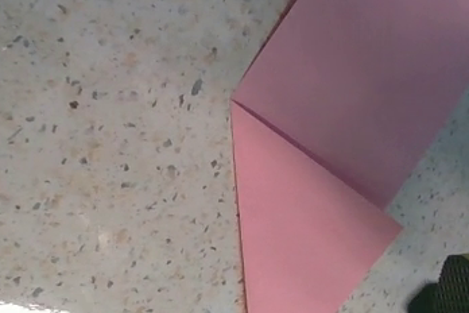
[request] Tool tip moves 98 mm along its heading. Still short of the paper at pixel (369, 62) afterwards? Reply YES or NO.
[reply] YES
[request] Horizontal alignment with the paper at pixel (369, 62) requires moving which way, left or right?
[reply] right
